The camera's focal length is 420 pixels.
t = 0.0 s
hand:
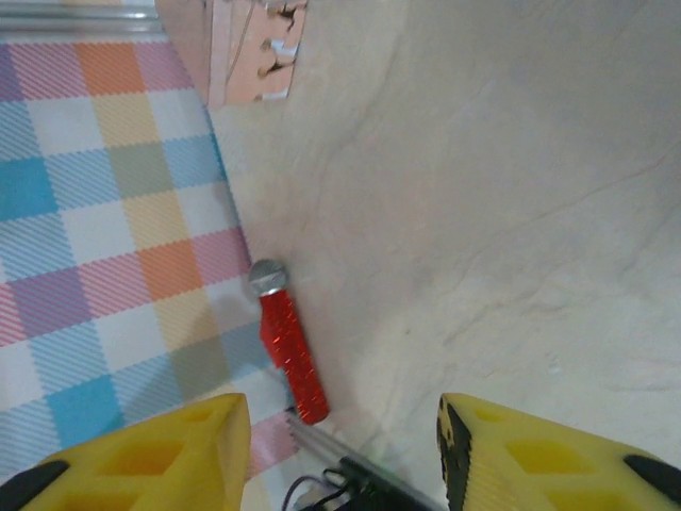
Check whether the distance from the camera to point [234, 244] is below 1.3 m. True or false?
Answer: True
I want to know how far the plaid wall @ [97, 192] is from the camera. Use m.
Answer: 0.665
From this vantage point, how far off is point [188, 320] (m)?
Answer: 0.709
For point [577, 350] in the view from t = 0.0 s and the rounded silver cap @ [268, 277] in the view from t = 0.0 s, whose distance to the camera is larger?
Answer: rounded silver cap @ [268, 277] in the view from t = 0.0 s
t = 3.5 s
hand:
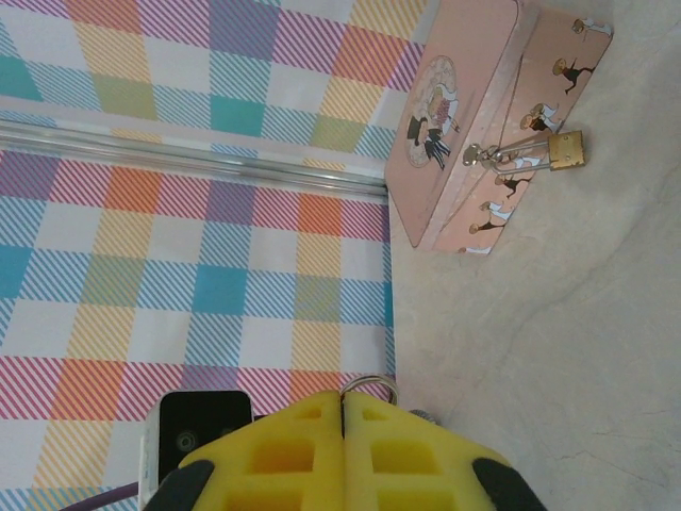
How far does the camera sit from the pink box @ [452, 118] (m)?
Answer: 0.399
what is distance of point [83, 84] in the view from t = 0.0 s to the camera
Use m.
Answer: 0.671
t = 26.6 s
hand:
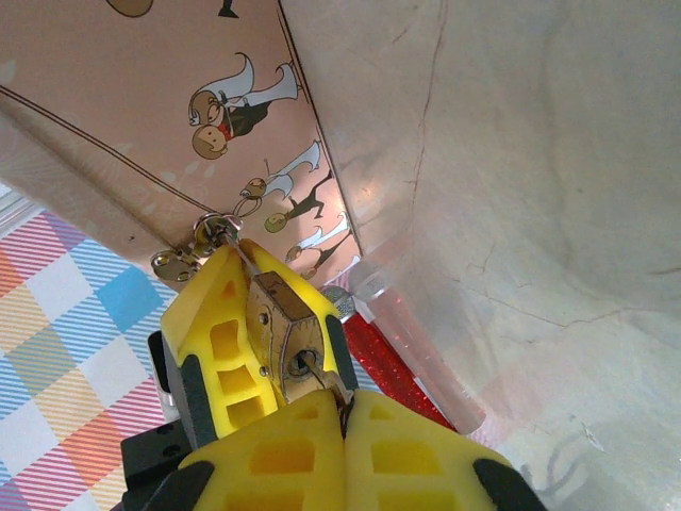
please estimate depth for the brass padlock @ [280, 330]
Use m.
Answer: 0.108
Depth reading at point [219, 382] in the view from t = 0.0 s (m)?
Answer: 0.723
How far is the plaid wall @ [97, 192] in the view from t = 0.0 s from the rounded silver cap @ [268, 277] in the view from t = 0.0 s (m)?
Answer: 0.341
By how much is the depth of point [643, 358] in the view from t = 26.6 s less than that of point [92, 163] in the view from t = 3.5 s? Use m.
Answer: 0.687
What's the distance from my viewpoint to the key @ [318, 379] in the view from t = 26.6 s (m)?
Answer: 0.113
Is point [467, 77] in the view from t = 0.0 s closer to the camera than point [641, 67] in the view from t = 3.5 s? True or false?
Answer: True
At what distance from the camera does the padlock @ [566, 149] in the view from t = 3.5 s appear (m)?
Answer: 0.343
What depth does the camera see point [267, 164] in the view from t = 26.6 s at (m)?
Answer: 0.152
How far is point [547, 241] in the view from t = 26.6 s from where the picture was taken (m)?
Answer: 0.078
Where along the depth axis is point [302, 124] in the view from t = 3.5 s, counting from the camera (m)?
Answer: 0.726
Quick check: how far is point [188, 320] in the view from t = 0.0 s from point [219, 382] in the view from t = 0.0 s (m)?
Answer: 0.120
